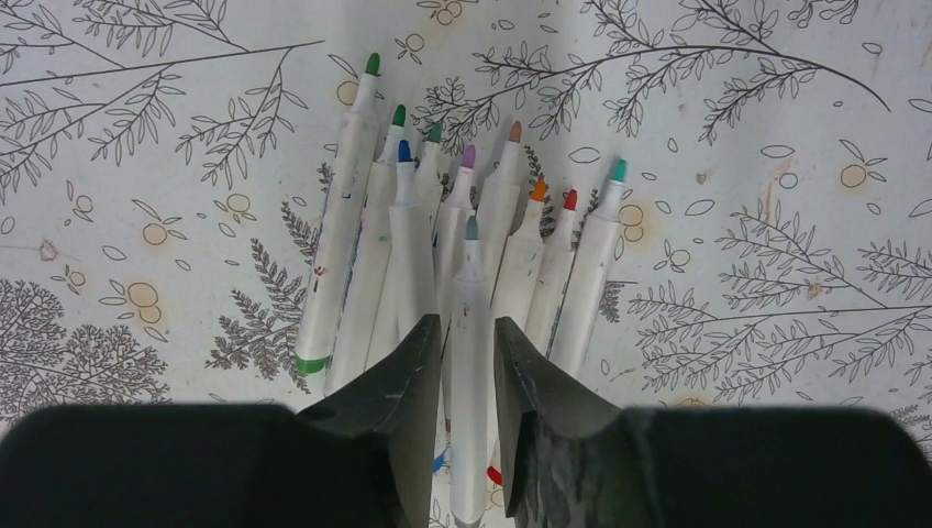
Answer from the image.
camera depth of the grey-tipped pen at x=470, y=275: 6.0 inches
